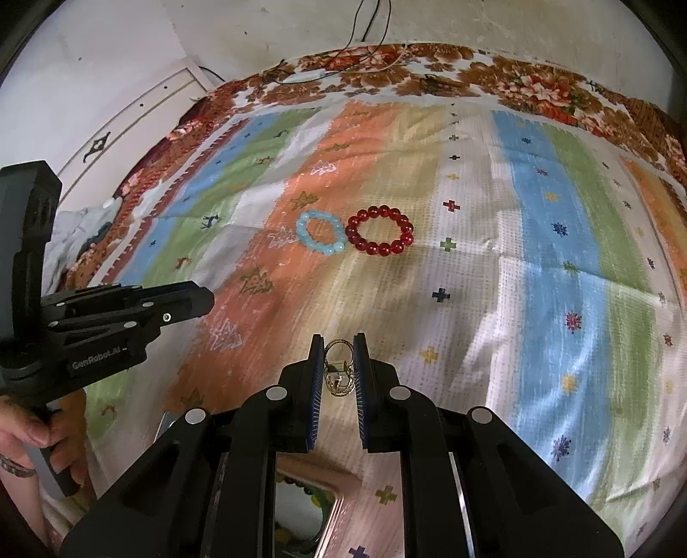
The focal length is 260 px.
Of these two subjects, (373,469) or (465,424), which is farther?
(373,469)

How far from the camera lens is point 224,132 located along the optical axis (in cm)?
59.1

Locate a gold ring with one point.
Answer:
[339, 369]

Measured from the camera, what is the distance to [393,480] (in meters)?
0.148

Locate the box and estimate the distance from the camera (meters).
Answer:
(307, 500), 0.148 meters

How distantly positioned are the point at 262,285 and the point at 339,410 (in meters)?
0.153

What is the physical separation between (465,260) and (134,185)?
2.765ft

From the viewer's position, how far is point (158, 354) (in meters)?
0.245

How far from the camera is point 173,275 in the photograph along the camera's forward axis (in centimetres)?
31.4

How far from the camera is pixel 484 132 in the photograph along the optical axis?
352 mm

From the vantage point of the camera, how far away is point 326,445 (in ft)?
0.573

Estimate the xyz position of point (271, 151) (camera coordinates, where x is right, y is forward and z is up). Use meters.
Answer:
(-0.134, 0.444, 0.245)

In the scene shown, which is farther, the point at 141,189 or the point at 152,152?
the point at 152,152

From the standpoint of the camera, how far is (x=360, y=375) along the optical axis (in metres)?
0.090

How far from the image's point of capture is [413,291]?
0.231 metres

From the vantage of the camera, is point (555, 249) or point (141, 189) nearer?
point (555, 249)

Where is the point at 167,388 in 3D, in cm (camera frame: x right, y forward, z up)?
(-18.6, 21.9, -11.4)

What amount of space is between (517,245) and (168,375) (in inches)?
15.51

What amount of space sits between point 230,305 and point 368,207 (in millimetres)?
192

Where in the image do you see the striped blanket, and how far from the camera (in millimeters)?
[554, 266], 205 millimeters
